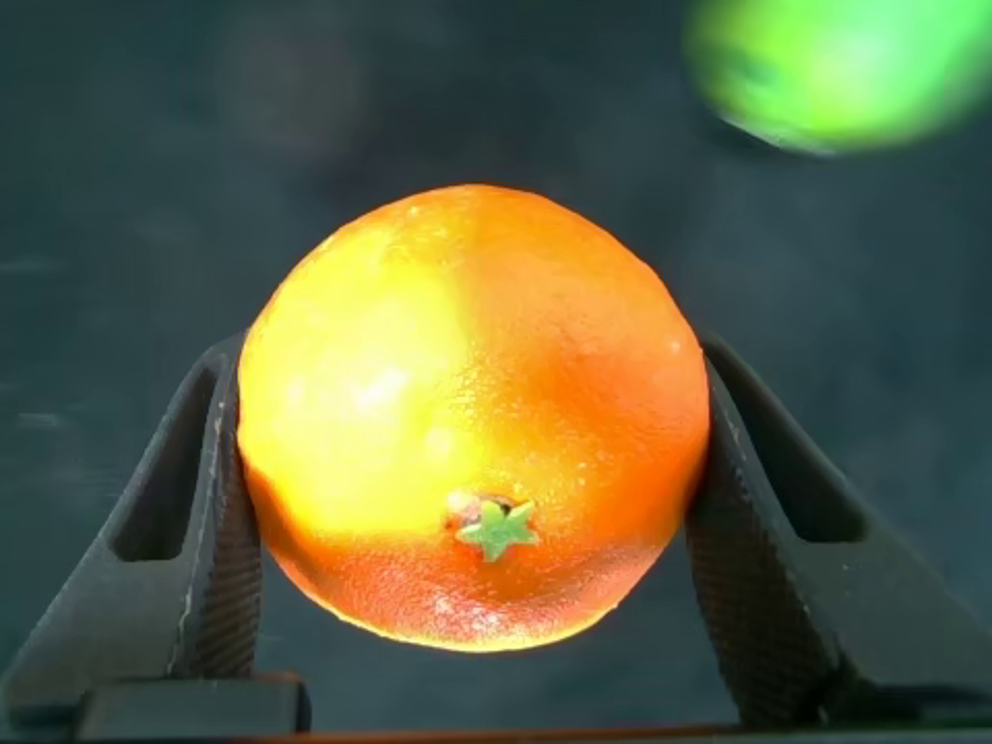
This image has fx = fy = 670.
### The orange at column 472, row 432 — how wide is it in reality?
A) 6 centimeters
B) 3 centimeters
A) 6 centimeters

